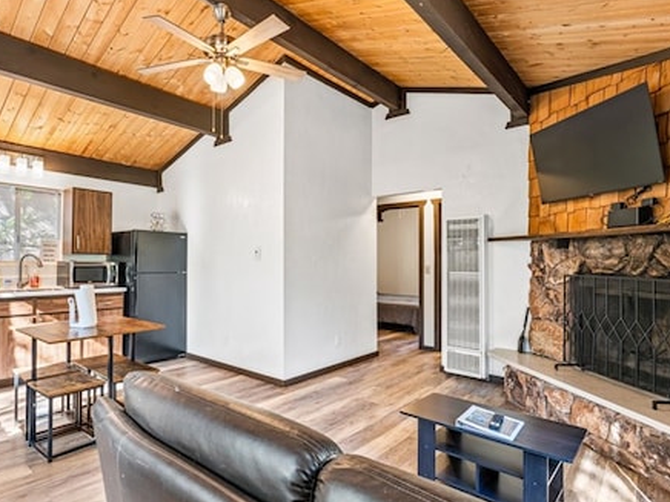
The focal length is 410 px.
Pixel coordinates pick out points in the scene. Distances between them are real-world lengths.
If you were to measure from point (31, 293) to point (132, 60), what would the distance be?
2.62 m

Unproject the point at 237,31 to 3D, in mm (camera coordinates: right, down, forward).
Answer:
(-939, -2057, 3843)

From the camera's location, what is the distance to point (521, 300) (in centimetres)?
475

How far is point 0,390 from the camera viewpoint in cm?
364

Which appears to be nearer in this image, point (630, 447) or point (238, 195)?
point (630, 447)

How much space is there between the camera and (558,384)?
3.46 meters

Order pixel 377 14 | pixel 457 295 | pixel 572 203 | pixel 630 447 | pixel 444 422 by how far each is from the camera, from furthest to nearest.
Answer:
pixel 457 295 → pixel 572 203 → pixel 377 14 → pixel 630 447 → pixel 444 422

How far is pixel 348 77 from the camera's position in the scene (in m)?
4.26

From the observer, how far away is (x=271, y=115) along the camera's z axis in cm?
451

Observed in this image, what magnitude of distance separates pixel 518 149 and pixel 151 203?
4.77 meters

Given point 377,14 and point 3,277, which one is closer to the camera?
point 377,14

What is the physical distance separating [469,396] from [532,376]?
2.14 feet

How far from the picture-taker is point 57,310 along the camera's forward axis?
414 centimetres

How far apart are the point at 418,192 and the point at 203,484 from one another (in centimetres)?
483

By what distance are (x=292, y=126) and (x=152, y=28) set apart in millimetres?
1640

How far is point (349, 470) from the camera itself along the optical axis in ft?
2.83

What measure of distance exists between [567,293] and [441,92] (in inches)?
106

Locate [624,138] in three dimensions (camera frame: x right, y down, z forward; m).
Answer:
(2.13, -0.83, 3.50)

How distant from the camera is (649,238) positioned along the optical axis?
331cm

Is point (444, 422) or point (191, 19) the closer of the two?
point (444, 422)

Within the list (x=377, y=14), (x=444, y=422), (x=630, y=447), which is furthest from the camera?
(x=377, y=14)

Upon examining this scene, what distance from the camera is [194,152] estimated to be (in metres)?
5.43

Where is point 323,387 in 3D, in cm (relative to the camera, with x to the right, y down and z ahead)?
(-15, 144, 431)
